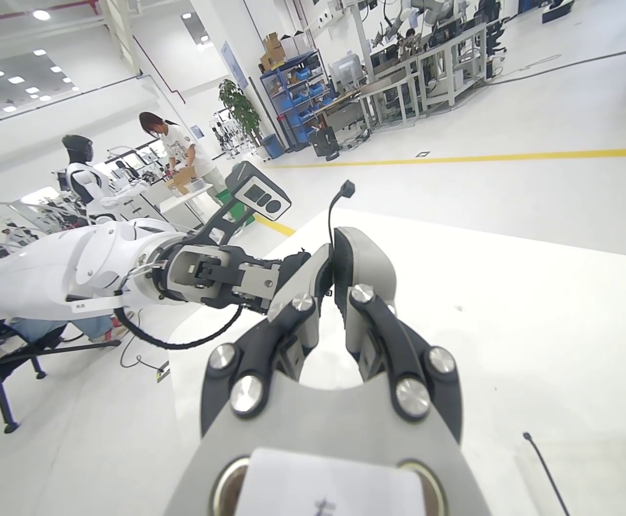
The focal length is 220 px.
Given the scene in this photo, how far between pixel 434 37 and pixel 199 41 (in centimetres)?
516.1

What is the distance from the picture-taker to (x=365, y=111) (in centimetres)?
379.7

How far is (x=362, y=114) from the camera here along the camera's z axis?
4087 mm

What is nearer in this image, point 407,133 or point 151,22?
point 407,133

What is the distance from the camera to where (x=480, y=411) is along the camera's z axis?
0.773 ft

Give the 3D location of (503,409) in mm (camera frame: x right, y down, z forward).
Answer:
(181, 178, 230)

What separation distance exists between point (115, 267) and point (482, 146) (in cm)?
263.3

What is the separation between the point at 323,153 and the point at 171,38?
4.454 meters

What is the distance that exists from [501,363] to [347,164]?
10.359 feet

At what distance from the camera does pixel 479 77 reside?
10.792 ft

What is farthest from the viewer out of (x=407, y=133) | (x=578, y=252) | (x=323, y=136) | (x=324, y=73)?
(x=324, y=73)

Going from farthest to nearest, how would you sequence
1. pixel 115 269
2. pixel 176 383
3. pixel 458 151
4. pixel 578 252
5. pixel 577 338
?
pixel 458 151 > pixel 176 383 > pixel 578 252 > pixel 577 338 > pixel 115 269

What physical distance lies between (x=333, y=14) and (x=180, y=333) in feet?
17.397

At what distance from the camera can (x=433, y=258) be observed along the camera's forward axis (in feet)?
1.374

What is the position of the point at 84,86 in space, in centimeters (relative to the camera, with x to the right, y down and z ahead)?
(-501.2, -314.5, 437.8)

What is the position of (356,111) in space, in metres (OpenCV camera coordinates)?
(0.456, -2.427, 4.052)

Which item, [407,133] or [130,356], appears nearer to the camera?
[130,356]

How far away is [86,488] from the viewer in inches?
43.30

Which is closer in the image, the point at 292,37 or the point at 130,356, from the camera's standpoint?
the point at 130,356

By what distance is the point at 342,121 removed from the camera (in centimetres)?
407.3

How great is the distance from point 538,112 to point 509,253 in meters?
2.793

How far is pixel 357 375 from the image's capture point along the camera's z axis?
309 mm

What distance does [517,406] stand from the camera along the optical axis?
9.00 inches
